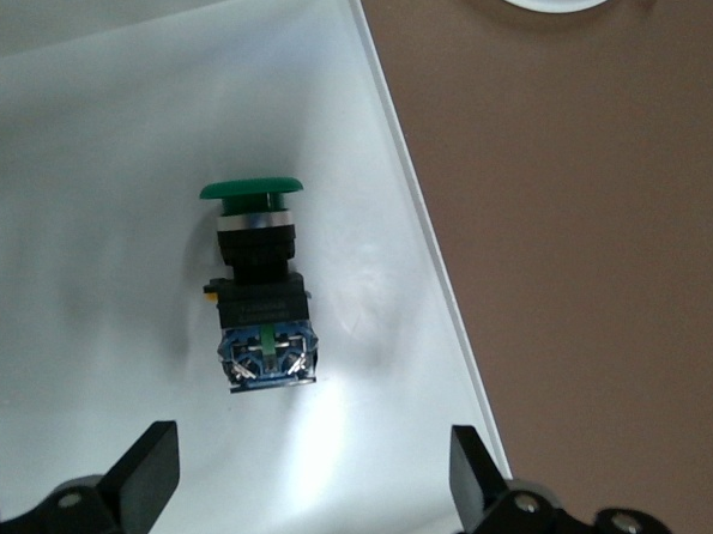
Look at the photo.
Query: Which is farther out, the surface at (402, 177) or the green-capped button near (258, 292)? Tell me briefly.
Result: Probably the surface at (402, 177).
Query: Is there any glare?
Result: Yes, there is a bright patch of glare on the white tray near the bottom of the photo.
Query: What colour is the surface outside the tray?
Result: The surface outside the tray is brown.
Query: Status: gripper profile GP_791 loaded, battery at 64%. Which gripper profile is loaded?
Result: The loaded gripper profile is GP_791.
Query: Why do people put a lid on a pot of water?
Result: A lid traps heat and steam, so the water boils faster.
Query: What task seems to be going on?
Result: The gripper seems to be getting ready to pick up a push-button switch from a white tray.
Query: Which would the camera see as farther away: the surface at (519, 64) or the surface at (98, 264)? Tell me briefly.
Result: The farther one is the surface at (519, 64).
